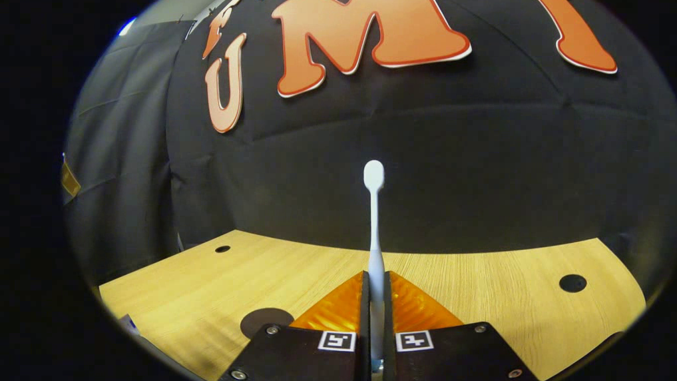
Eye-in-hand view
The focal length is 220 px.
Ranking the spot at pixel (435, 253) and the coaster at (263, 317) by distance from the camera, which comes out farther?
The spot at pixel (435, 253), I'd say.

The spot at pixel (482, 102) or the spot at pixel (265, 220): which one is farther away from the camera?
The spot at pixel (265, 220).

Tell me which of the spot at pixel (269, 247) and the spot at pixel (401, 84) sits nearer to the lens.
The spot at pixel (401, 84).

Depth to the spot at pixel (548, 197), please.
It's roughly 20.8 cm from the lens.

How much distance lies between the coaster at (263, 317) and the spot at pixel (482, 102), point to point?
Looks like 48.2 cm.

